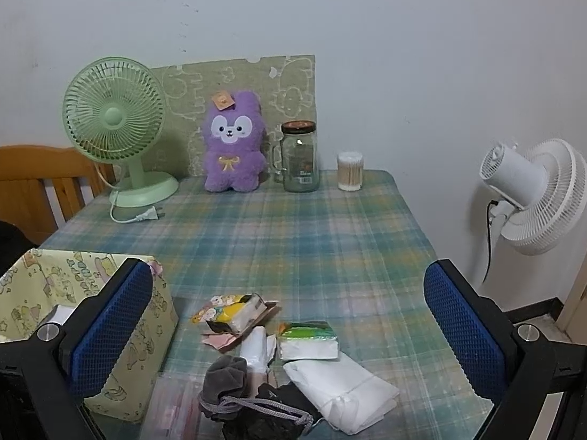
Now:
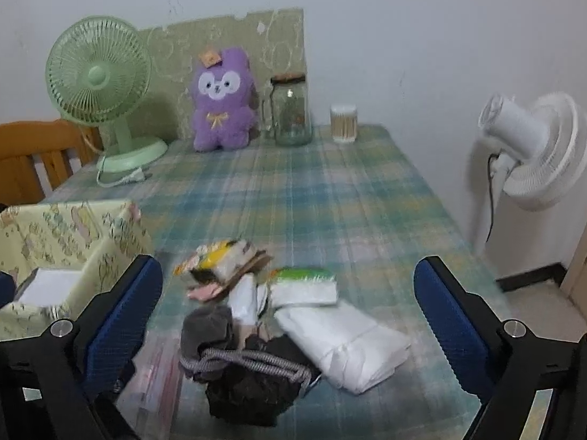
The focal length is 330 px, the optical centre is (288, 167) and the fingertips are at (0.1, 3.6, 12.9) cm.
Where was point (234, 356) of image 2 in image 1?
[248, 402]
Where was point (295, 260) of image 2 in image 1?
[301, 311]
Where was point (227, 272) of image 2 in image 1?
[241, 326]
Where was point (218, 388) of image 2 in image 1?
[233, 428]
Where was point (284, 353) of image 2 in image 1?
[291, 400]
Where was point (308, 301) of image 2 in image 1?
[312, 357]
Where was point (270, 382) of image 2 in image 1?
[278, 425]
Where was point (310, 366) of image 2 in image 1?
[313, 411]
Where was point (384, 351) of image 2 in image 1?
[376, 401]
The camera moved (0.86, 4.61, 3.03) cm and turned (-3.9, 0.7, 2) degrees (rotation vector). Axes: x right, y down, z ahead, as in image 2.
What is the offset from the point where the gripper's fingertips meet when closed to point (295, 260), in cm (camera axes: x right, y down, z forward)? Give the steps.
Same point in image 1: (301, 311)
Lens distortion: too large to triangulate
Estimated depth ≈ 34.8 cm
Right of the camera ≈ 0.8 cm
Down from the camera ≈ 10.0 cm
From the fingertips = (right, down, depth) - fingertips = (0.8, 10.0, 34.8) - (0.1, 3.6, 12.9) = (0.7, 6.4, 21.9) cm
Is that point where the fingertips would close? no
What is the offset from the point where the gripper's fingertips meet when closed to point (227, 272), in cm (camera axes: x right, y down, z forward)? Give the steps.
Same point in image 1: (241, 326)
Lens distortion: too large to triangulate
Estimated depth ≈ 28.1 cm
Right of the camera ≈ -5.5 cm
Down from the camera ≈ 9.4 cm
From the fingertips = (right, down, depth) - fingertips = (-5.5, 9.4, 28.1) - (0.1, 3.6, 12.9) = (-5.6, 5.8, 15.2) cm
Is that point where the fingertips would close? no
